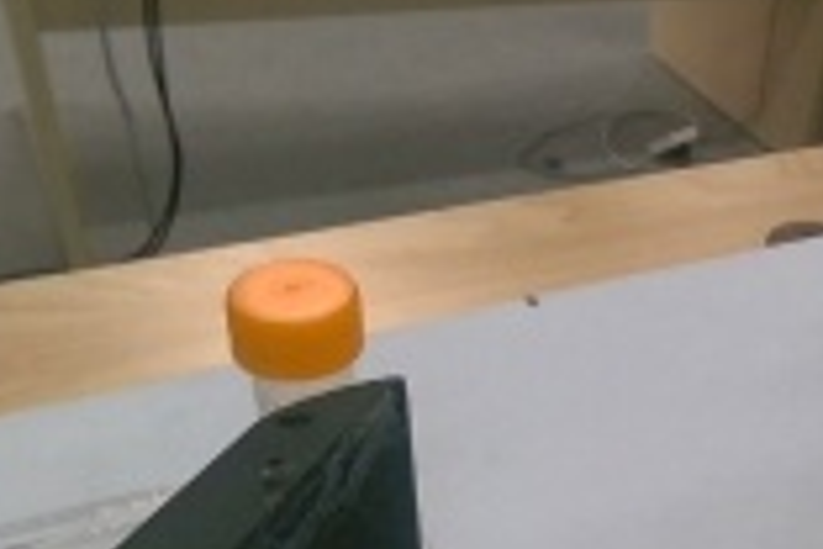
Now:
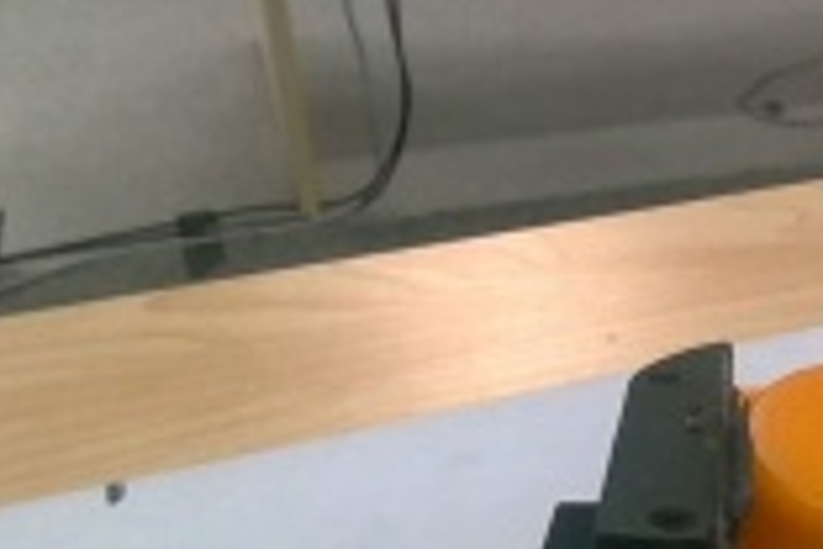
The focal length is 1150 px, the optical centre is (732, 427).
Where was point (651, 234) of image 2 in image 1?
[365, 243]
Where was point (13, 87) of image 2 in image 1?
out of view
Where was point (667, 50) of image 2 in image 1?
[448, 111]
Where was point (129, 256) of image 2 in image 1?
out of view
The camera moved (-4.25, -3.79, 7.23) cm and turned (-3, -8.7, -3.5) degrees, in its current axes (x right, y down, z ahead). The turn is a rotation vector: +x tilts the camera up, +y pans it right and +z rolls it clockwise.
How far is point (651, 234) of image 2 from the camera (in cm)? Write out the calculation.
In image 1: (365, 243)
Lens distortion: small
Corrected for the turn = (365, 243) rotated by (3, 8.7, 3.5) degrees = (560, 172)
Shift in x = 560 - 651 = -91 px
Pixels from centre = 560 - 732 = -172 px
Depth = (focal length * move right - pixels from centre * move ahead) / shift = (1150 * (-4.25) - (-172) * 7.23) / (-91) = (-4887.5 - (-1243.56)) / (-91) = -3643.94 / (-91) = 40.0 cm
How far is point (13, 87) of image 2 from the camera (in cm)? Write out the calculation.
In image 1: out of view, so can't triangulate
Depth ≈ 174.2 cm
